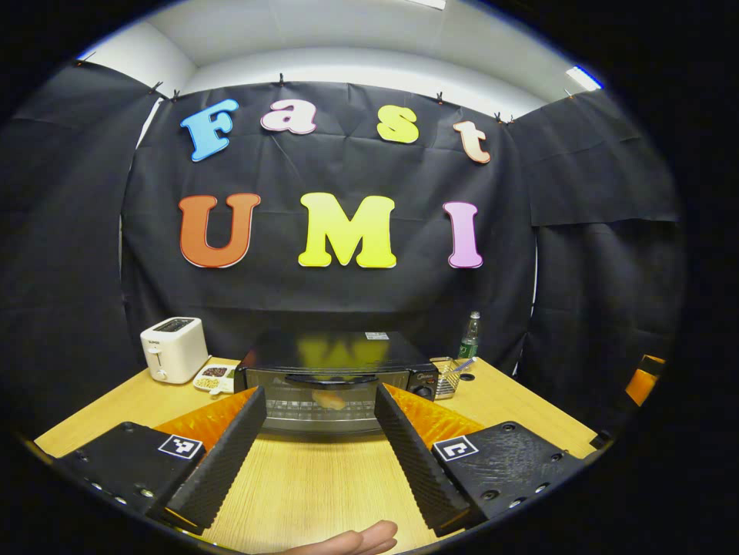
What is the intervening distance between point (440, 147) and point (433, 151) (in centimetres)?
5.0

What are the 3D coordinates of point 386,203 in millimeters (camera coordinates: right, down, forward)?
(73, -316, 899)

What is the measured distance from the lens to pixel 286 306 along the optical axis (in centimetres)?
80.6

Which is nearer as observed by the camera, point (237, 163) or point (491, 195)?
point (237, 163)

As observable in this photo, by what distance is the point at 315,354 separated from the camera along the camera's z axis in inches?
16.15

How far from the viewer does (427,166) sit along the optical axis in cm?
94.9

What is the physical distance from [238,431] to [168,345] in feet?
1.83

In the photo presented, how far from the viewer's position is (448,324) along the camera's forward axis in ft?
3.06

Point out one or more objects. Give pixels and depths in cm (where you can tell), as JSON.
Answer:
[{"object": "worktop", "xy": [315, 486]}, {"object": "electric oven", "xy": [334, 382], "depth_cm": 32.6}]

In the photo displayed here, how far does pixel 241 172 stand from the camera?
778 mm

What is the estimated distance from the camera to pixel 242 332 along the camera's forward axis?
77.1 centimetres

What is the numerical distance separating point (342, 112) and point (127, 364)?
1.56m

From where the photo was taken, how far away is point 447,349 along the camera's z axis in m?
0.94

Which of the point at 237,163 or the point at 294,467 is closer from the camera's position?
the point at 294,467

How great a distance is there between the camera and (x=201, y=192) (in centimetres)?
73.3

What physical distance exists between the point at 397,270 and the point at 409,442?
2.702 feet

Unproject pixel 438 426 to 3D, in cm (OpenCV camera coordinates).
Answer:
(3.6, 7.7, 9.2)
